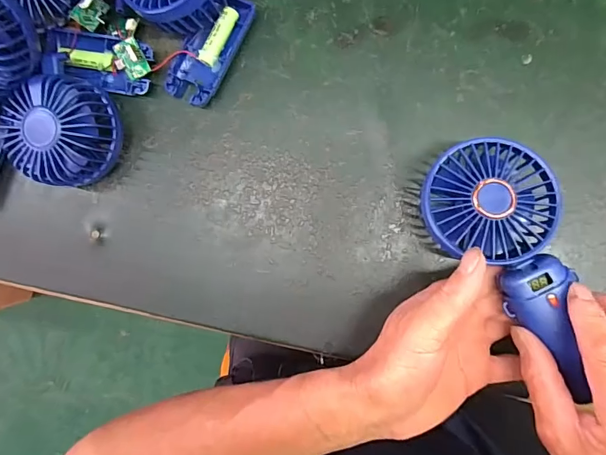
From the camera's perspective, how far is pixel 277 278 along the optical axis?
33.6 cm

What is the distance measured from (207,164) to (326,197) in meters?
0.104

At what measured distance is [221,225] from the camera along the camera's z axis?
1.100 feet

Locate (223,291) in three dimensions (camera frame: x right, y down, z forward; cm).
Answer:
(-6.6, 5.1, 33.7)

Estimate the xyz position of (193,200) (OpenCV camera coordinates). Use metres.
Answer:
(-0.092, -0.023, 0.336)

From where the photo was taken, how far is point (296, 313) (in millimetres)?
335

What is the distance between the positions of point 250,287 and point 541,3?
325 mm

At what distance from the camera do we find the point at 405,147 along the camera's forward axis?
33.1 centimetres

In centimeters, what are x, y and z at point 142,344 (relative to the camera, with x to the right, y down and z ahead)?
(-42.7, 30.7, 108.9)

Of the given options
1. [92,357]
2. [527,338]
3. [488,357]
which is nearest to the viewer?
[527,338]

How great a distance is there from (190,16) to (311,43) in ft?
0.327

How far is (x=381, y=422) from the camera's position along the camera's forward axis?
0.924 feet

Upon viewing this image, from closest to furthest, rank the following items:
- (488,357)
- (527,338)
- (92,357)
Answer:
(527,338) → (488,357) → (92,357)

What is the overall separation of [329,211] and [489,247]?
0.118 meters

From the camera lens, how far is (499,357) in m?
0.311

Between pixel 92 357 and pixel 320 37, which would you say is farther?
pixel 92 357

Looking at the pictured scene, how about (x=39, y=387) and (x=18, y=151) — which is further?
(x=39, y=387)

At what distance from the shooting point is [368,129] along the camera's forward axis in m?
0.329

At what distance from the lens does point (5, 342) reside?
103.0 centimetres

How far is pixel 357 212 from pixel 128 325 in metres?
0.907

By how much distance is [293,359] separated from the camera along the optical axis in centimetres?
42.7

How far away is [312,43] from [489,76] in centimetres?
14.4

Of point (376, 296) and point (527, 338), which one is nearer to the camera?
point (527, 338)
